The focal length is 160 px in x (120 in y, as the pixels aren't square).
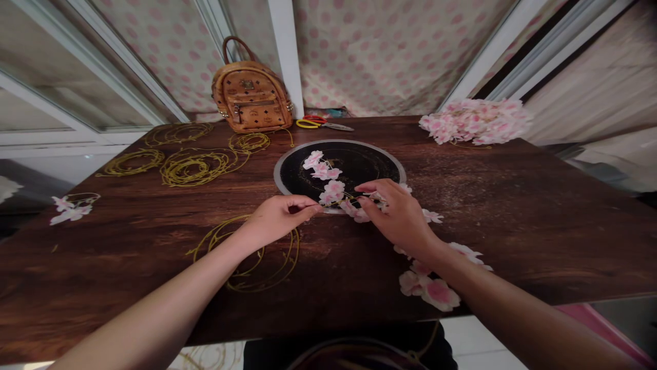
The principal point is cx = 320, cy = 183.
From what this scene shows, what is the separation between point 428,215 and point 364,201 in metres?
0.14

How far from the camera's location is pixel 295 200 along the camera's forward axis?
252 millimetres

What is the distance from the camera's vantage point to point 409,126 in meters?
0.56

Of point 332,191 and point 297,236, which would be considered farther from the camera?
point 332,191

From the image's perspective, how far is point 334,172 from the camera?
1.201 feet

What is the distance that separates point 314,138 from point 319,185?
0.24 m

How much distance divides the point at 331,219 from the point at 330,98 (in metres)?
0.59

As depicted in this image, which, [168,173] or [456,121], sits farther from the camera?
[456,121]

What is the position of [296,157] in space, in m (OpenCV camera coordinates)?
(-0.065, -0.092, 0.431)

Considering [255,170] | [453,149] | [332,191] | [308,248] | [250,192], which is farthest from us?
[453,149]

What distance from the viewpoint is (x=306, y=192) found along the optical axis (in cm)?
34.2

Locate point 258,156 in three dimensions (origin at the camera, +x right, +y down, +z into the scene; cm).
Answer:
(-16.9, -9.5, 43.1)

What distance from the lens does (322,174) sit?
0.36m

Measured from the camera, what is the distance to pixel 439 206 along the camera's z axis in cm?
32.1

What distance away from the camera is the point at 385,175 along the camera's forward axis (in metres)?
0.38

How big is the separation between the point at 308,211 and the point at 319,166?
0.17 meters

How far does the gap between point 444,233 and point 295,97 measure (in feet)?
2.04

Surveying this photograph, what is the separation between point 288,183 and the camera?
1.187ft

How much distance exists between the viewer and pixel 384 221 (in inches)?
8.15

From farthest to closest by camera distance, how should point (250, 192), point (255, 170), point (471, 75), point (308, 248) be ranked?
point (471, 75)
point (255, 170)
point (250, 192)
point (308, 248)

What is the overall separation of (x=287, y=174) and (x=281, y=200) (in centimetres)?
16.2

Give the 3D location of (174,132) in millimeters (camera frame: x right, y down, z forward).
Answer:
(-481, -217, 524)
